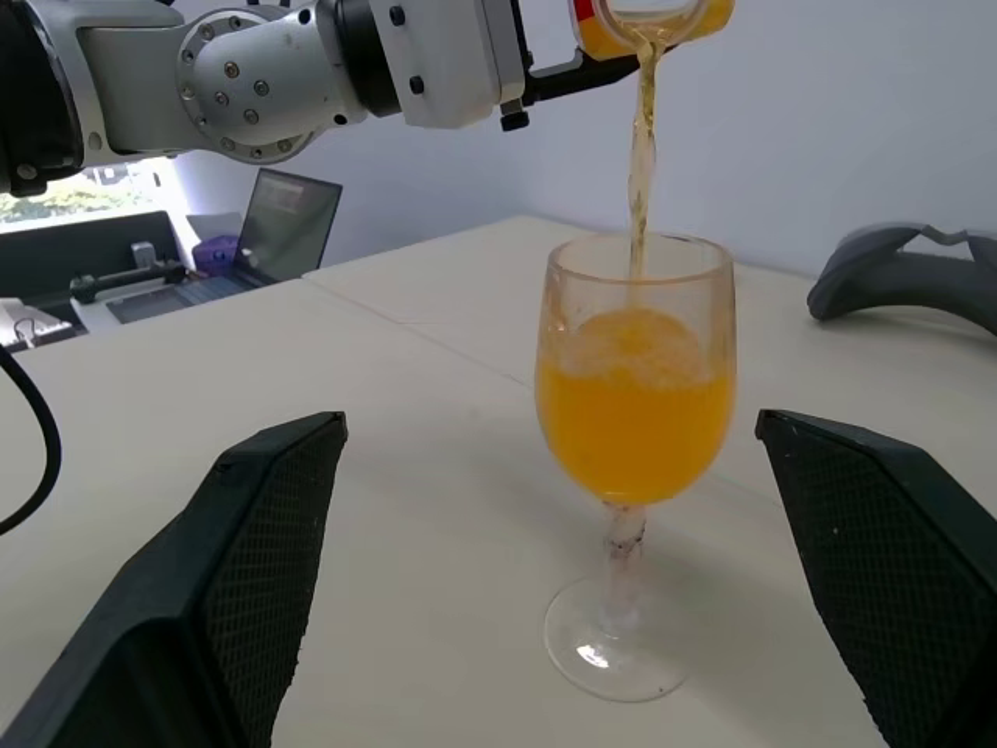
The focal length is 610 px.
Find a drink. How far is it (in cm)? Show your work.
Position in the image: (634, 404)
Opposite edges: (538, 405), (731, 405)
Span in pixels = 731 − 538 = 193 px
Real span ≈ 6.2 cm
Depth = focal length × real span ÷ span in pixels = 610 × 6.2 ÷ 193 = 19.6 cm
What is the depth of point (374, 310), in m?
0.619
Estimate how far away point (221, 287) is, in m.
0.992
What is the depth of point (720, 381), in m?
0.191
